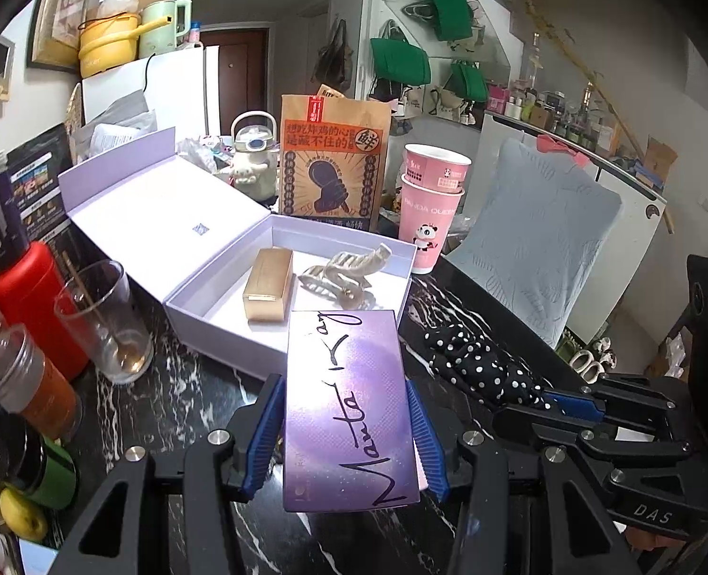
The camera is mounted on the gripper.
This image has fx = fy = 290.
Prompt: Pixel (294,60) vs pixel (302,105), which is nearer the lens?
Response: pixel (302,105)

Prompt: How far into the scene is pixel (572,346), counting from the camera (mm)? A rough figure will do.
Response: 1305

Prompt: What is the depth value of pixel (274,333) (mm)? A rough figure will do.
Response: 307

Prompt: Given pixel (410,61) and pixel (298,428), return the one farther from the camera.
Response: pixel (410,61)

Prompt: Where along the depth axis is pixel (429,216), counting from the camera (mm)? A rough figure will do.
Response: 360

Prompt: Could you tell me how far apart pixel (294,60) and pixel (302,105) really are (mm)? A rough figure will do.
Response: 3087

